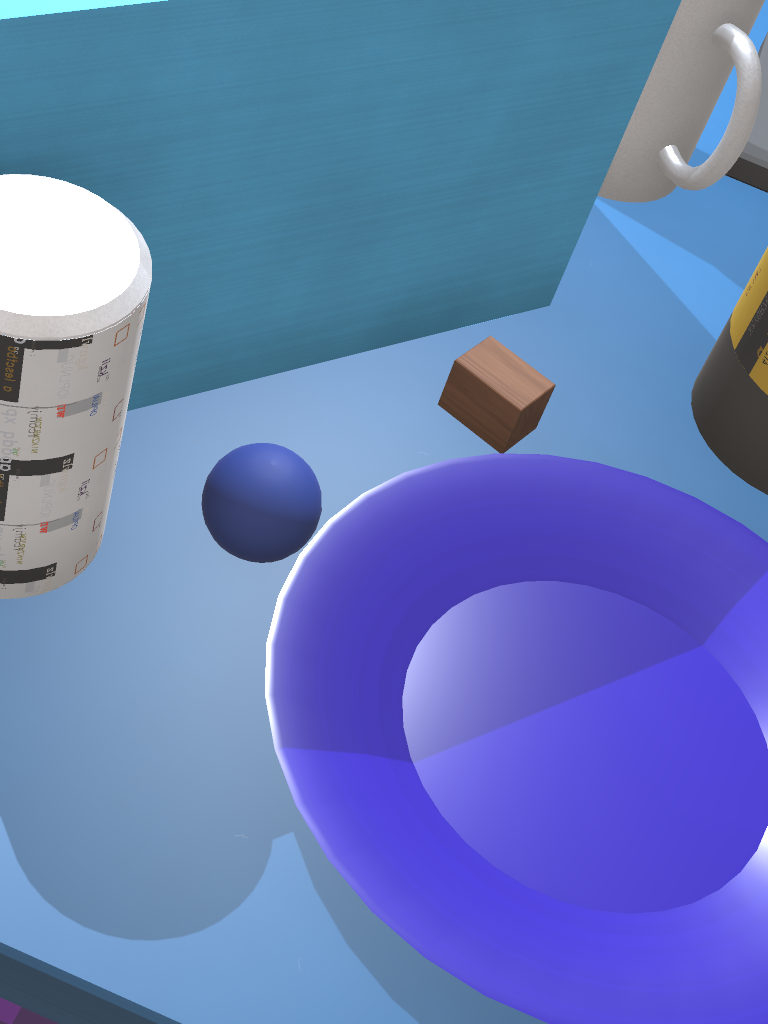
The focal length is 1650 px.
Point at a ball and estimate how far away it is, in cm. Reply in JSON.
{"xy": [261, 502], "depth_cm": 52.8}
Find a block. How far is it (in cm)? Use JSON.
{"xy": [496, 394], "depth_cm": 60.6}
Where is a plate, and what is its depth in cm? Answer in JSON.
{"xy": [540, 733], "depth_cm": 53.5}
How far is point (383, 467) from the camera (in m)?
0.601
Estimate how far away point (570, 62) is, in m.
0.572
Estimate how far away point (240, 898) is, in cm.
47.5
